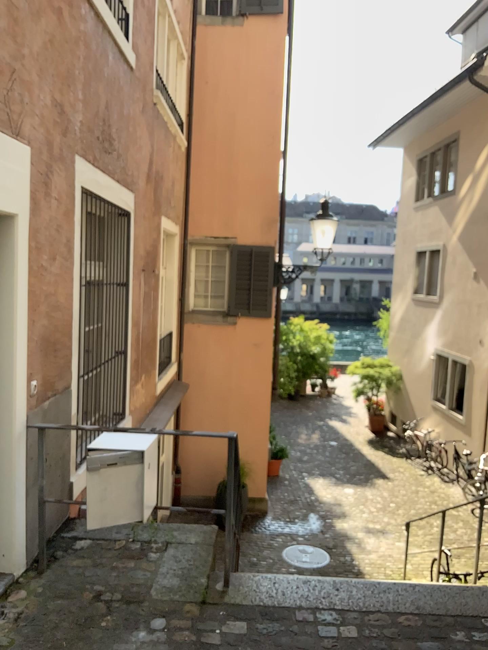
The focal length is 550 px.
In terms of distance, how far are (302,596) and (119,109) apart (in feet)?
13.3

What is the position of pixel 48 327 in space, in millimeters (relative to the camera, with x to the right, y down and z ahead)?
(-1234, 28, 3434)

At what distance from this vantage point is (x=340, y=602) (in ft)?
9.96

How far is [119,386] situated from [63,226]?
1780 millimetres

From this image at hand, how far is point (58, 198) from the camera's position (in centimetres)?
349

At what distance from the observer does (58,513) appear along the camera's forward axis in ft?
12.1

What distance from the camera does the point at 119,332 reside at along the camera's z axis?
4.90 metres

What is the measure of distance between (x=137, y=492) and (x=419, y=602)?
1.70 metres

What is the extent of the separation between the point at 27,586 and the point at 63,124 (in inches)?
110

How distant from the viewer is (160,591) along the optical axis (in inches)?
120

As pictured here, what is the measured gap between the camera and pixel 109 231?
183 inches

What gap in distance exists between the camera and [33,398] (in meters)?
3.25

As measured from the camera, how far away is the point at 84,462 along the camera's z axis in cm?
277

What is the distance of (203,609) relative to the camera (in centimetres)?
291

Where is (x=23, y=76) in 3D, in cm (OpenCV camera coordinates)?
(-117, -130, 288)

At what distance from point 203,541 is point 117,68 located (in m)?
3.87

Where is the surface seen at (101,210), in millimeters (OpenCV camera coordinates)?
(-1174, -921, 4484)
